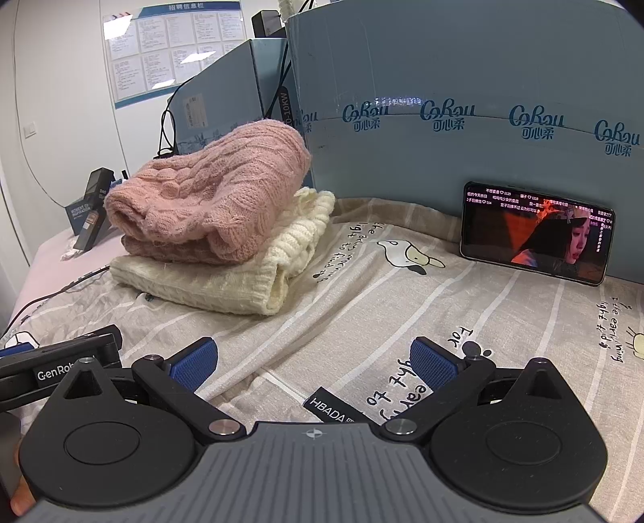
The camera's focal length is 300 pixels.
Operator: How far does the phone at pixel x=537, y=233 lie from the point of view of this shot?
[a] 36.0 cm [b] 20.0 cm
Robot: [b] 20.0 cm
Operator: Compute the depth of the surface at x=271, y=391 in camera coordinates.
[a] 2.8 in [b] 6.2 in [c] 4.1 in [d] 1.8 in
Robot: [b] 6.2 in
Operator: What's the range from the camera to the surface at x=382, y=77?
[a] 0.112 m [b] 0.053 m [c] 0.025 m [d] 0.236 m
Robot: [d] 0.236 m
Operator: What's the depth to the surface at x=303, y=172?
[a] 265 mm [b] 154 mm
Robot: [a] 265 mm
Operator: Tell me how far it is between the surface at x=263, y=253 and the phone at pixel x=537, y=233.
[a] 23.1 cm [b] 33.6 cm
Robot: [a] 23.1 cm
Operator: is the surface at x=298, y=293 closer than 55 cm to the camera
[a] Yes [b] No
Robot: [a] Yes
